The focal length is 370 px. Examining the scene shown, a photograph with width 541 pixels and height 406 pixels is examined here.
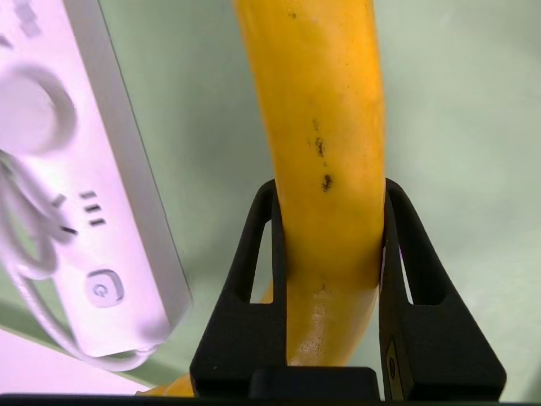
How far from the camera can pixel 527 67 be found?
163mm

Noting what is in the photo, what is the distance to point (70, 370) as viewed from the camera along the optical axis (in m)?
0.223

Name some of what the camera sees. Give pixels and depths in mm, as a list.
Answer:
- banana [324,225]: 91 mm

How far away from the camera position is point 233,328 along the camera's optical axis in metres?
0.072

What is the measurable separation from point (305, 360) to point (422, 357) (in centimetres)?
5.0

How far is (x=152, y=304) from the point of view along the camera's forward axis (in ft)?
0.563

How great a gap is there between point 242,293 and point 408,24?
0.494ft

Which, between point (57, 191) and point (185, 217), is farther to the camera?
point (185, 217)

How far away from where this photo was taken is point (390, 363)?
0.076 m

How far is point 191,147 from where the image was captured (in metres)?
0.189

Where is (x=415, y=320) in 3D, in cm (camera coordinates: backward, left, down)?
(-7.1, -2.9, 2.3)

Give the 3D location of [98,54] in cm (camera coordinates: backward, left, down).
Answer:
(-17.1, 7.8, -6.7)

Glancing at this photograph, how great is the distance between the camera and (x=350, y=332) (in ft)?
0.347

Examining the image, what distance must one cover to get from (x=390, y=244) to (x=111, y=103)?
5.60 inches

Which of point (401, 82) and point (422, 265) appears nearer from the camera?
point (422, 265)

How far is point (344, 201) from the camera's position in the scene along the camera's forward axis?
0.289 ft

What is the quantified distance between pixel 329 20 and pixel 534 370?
0.211 metres
